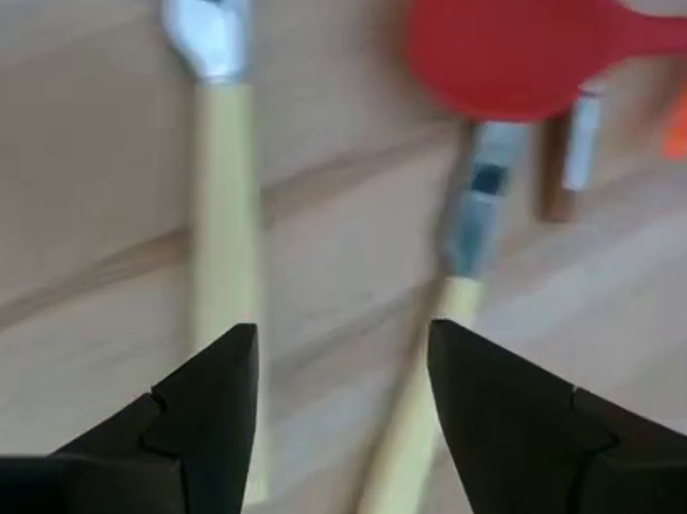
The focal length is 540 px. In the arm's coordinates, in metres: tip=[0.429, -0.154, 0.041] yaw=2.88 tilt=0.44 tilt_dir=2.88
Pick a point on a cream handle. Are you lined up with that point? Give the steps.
Cream handle: at (228, 276)
Going straight down, the gripper lands at: (276, 282)
Gap right in the picture ≈ -0.013 m
Gap up in the picture ≈ 0.004 m
Picture right, in the arm's axes = (cos(yaw), sin(yaw)) = (cos(2.88), sin(2.88)) = (-0.966, 0.259)
Picture up, in the arm's axes = (-sin(yaw), cos(yaw)) = (-0.259, -0.966)
Move = gap right · picture right + gap up · picture up = -0.013 · (-0.966, 0.259) + 0.004 · (-0.259, -0.966) = (0.012, -0.007) m
Goal = tip + move = (0.429, -0.154) + (0.012, -0.007) = (0.441, -0.161) m
Distance to move = √(0.012² + (-0.007)²) = 0.014 m
Lined up (within 0.02 m)? 0.014 < 0.02, so yes
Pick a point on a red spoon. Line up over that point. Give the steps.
Red spoon: at (520, 27)
Going straight down, the gripper lands at: (276, 282)
Gap right in the picture ≈ 0.059 m
Gap up in the picture ≈ 0.060 m
Picture right, in the arm's axes = (cos(yaw), sin(yaw)) = (cos(2.88), sin(2.88)) = (-0.966, 0.259)
Picture up, in the arm's axes = (-sin(yaw), cos(yaw)) = (-0.259, -0.966)
Move = gap right · picture right + gap up · picture up = 0.059 · (-0.966, 0.259) + 0.060 · (-0.259, -0.966) = (-0.073, -0.043) m
Goal = tip + move = (0.429, -0.154) + (-0.073, -0.043) = (0.356, -0.197) m
Distance to move = √((-0.073)² + (-0.043)²) = 0.085 m
Lined up before moving (within 0.02 m)? 0.085 ≥ 0.02, so no
